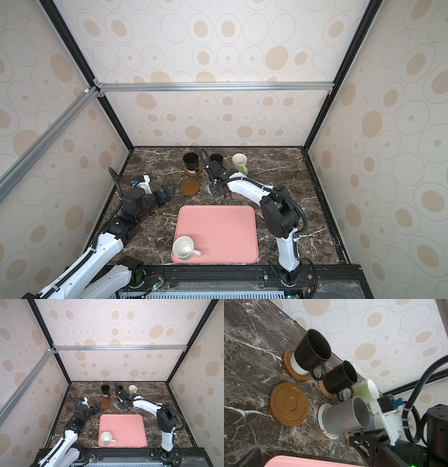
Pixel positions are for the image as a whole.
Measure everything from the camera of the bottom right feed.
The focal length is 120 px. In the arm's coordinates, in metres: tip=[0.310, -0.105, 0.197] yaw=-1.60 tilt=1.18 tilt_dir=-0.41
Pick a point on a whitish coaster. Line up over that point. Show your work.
Whitish coaster: at (320, 416)
Spot straight below the gripper: (249, 464)
Error right in the picture ≈ 0.164 m
Error up in the picture ≈ 0.118 m
Picture right, in the arm's axes = (cos(yaw), sin(yaw)) = (cos(-1.60), sin(-1.60)) = (-0.029, -1.000)
Picture up, in the arm's axes = (-sin(yaw), cos(yaw)) = (1.000, -0.029)
Move = error right × picture right + error up × picture up = 0.164 × (-0.029, -1.000) + 0.118 × (1.000, -0.029) = (0.113, -0.167) m
Goal = tip + move = (0.310, -0.105) + (0.113, -0.167) = (0.423, -0.272) m
Distance to move = √(0.113² + (-0.167)²) = 0.202 m
Already lined up (within 0.02 m)? 0.202 ≥ 0.02, so no
